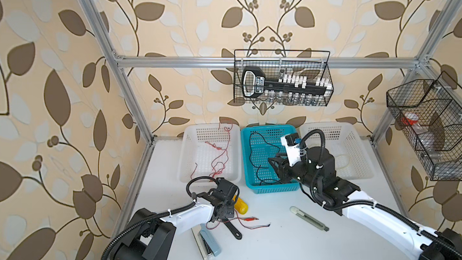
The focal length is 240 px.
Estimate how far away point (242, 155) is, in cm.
101.9
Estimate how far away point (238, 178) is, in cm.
94.9
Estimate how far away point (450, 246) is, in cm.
41.4
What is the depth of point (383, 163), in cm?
117.7
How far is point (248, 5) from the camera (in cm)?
79.9
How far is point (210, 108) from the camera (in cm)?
112.2
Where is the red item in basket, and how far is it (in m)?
(411, 122), 0.822 m
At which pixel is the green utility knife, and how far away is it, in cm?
(293, 209), 96.4 cm
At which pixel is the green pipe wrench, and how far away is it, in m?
(238, 235), 0.898 m
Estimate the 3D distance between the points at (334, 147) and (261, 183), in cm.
43.1
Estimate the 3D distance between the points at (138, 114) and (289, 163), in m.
0.814
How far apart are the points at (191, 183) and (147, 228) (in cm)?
34.2
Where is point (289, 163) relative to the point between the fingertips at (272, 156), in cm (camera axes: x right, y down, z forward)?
4.0, 2.3, -9.5
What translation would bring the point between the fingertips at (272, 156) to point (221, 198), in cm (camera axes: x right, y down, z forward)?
-16.4, 13.2, -5.1
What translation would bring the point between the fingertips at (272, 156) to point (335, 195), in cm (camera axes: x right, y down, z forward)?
13.3, 10.0, -20.3
